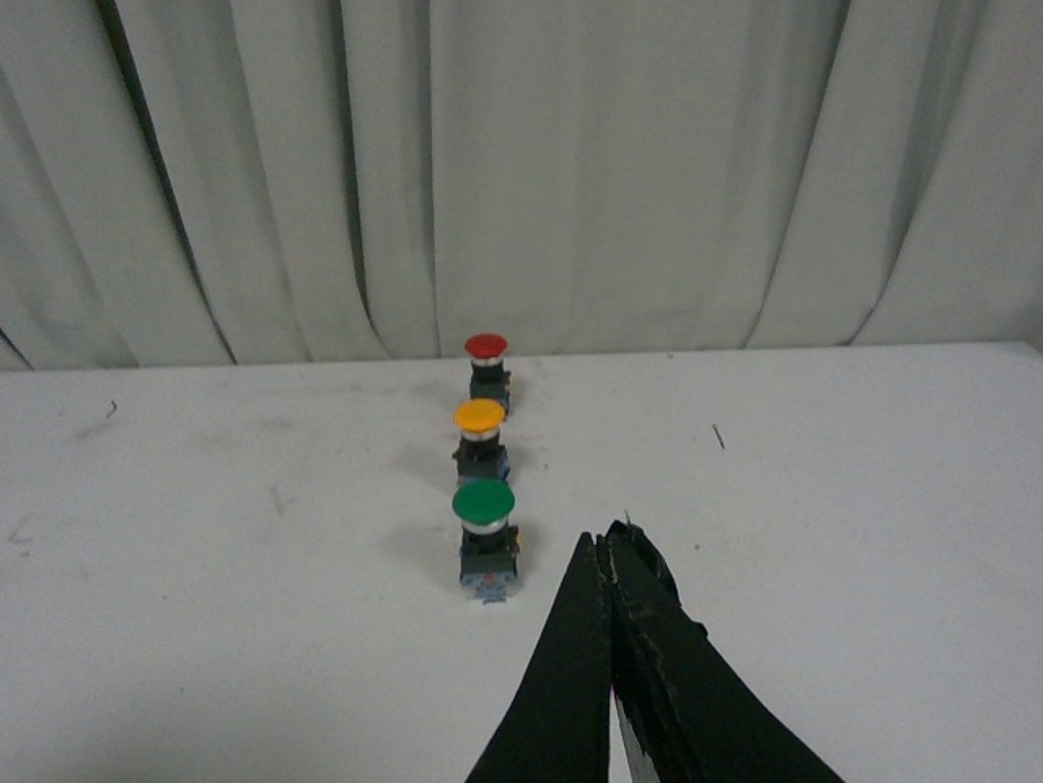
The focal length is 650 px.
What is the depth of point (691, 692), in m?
0.067
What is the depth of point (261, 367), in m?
0.719
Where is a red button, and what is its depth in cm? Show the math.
Location: (483, 346)
Edges: (465, 345), (506, 345)
Size in pixels = 506 - 465 = 41 px
True size ≈ 3.6 cm
Depth = focal length × true size / size in pixels = 650 × 3.6 / 41 = 57.1 cm
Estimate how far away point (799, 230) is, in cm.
61.4
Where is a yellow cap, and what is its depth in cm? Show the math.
Location: (479, 415)
Edges: (455, 415), (504, 415)
Size in pixels = 504 - 455 = 49 px
True size ≈ 3.6 cm
Depth = focal length × true size / size in pixels = 650 × 3.6 / 49 = 47.8 cm
